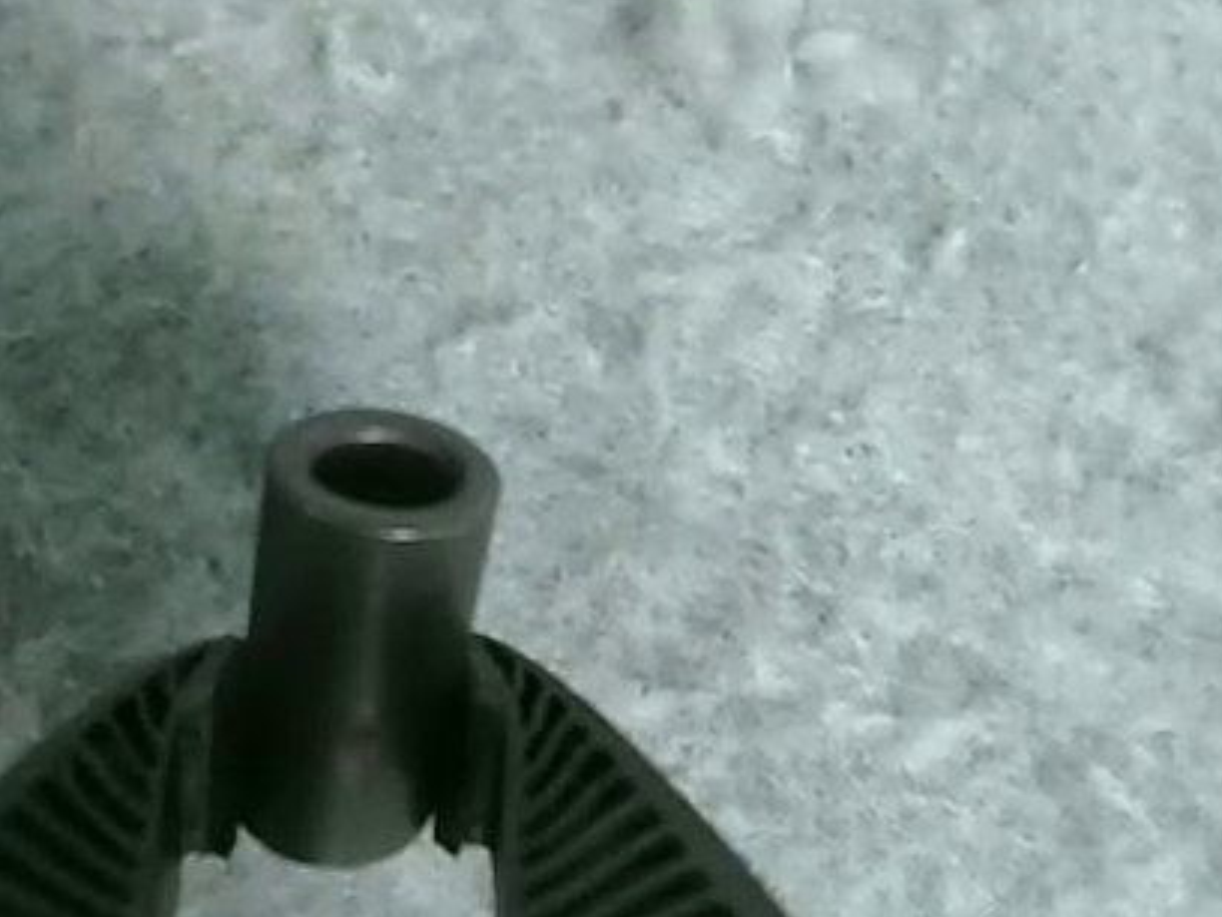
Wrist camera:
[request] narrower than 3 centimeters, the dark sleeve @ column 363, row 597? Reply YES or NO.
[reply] YES
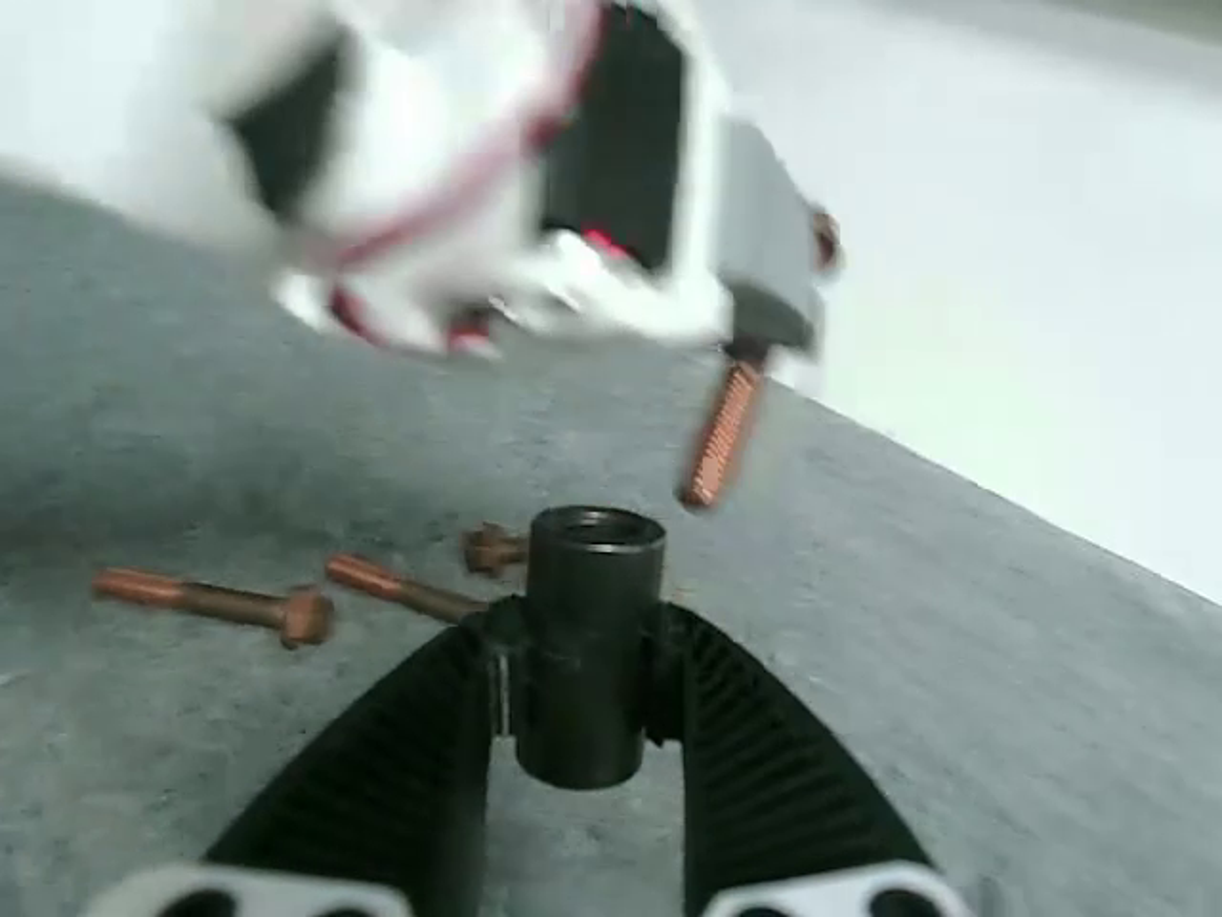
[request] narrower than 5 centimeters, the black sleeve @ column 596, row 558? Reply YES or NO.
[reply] YES
